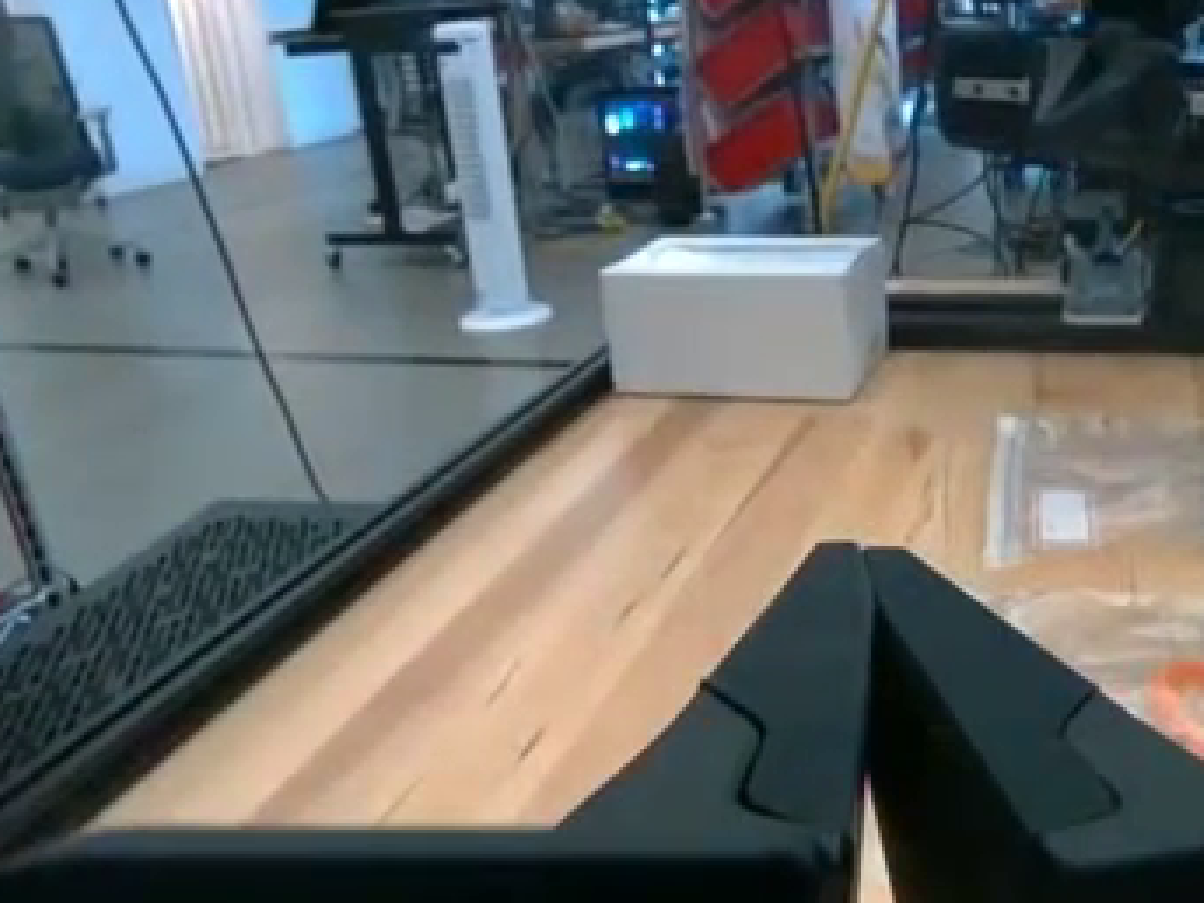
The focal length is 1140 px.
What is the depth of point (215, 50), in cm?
433.5
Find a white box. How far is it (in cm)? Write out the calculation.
Position in the image: (740, 313)
Opposite edges: (607, 318), (883, 318)
Apparent size = 883 - 607 = 276 px
Actual size ~ 17.0 cm
Distance = focal length * actual size / apparent size = 1140 * 17.0 / 276 = 70.2 cm
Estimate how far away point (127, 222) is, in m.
4.29
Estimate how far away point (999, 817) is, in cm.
6.5
